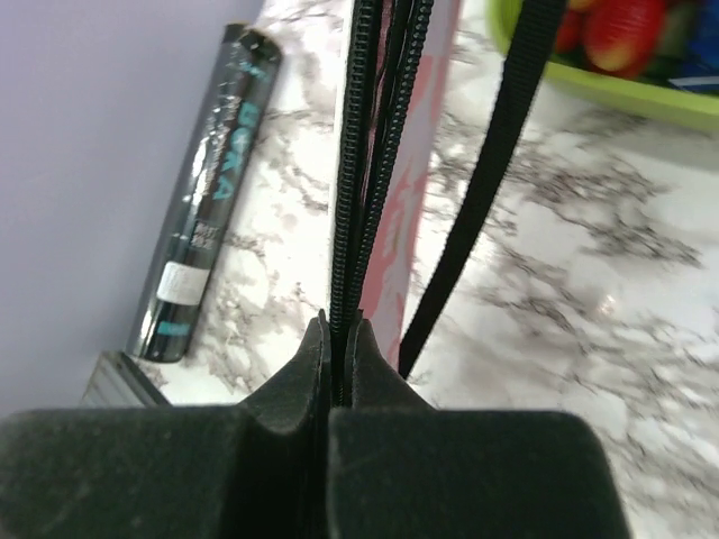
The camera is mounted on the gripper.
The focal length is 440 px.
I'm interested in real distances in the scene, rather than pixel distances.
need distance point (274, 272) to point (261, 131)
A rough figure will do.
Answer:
About 18 centimeters
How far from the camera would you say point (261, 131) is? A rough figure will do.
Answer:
About 53 centimeters
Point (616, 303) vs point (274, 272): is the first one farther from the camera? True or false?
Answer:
False
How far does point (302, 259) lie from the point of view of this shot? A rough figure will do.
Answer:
About 47 centimeters
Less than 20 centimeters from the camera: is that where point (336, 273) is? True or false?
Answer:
True
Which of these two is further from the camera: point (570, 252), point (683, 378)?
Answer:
Point (570, 252)
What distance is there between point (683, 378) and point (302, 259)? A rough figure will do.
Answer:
About 34 centimeters
